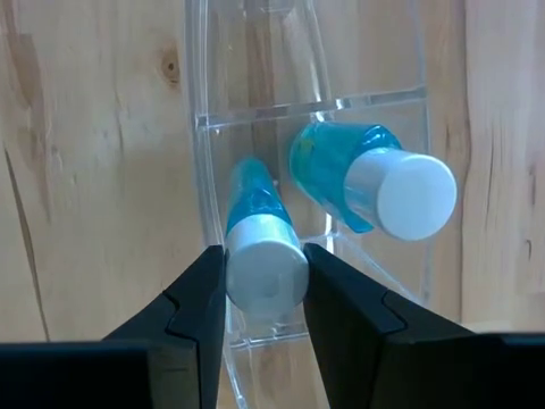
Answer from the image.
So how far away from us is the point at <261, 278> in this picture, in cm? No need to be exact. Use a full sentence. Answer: Seen from the camera, the point at <261, 278> lies at a depth of 10 centimetres.
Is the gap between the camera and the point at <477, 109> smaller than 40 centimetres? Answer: yes
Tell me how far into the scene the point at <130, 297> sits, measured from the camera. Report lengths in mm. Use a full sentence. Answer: The point at <130, 297> sits 190 millimetres from the camera.
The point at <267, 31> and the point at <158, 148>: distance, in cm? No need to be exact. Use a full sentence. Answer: The 3D distance between the point at <267, 31> and the point at <158, 148> comes to 8 centimetres.
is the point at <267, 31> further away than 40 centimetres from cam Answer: no
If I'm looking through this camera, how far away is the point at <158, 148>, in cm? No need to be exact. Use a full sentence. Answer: The range from the camera to the point at <158, 148> is 18 centimetres.
